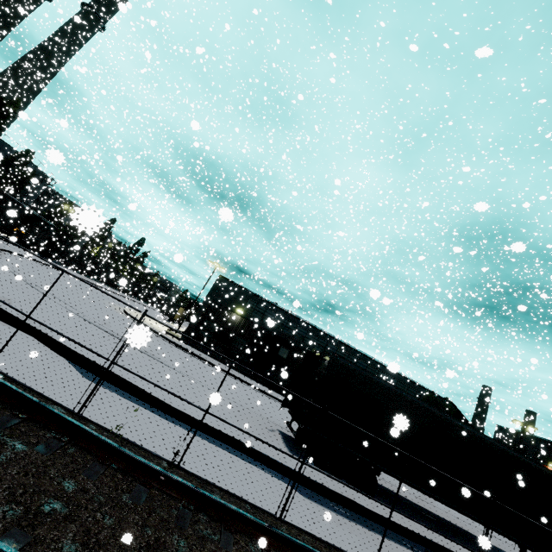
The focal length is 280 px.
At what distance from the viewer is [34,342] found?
24.1 feet

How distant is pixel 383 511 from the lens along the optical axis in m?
8.48

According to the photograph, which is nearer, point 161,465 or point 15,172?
point 161,465

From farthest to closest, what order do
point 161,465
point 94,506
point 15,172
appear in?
point 15,172 > point 161,465 > point 94,506

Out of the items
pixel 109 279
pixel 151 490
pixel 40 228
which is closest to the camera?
pixel 151 490

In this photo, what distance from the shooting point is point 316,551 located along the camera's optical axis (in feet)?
13.4

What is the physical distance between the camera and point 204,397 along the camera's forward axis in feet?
35.0

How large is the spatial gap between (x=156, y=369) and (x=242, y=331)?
16.2 m

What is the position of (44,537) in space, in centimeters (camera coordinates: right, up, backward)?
(-210, -238, -251)

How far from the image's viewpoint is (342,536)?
5.90 meters

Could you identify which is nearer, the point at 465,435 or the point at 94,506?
the point at 94,506

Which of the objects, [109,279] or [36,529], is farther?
[109,279]

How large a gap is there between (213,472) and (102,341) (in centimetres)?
758

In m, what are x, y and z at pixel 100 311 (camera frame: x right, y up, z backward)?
(-13.01, -2.65, -20.45)

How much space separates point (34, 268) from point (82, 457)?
2942 cm

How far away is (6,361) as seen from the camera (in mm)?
5598

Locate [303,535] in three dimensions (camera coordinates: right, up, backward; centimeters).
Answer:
(49, -468, -499)

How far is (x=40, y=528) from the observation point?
257 cm

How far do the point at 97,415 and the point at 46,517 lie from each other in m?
3.00

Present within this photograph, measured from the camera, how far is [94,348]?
910 cm

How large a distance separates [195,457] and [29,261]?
34.0 metres

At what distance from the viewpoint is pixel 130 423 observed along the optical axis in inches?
229

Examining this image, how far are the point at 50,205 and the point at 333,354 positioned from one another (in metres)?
81.0
